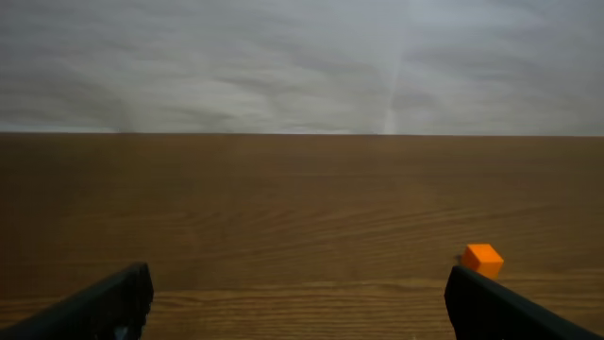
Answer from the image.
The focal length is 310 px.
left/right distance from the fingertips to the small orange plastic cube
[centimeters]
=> Right by 18.2 cm
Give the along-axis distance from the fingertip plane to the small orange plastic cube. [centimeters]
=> ~18.3 cm
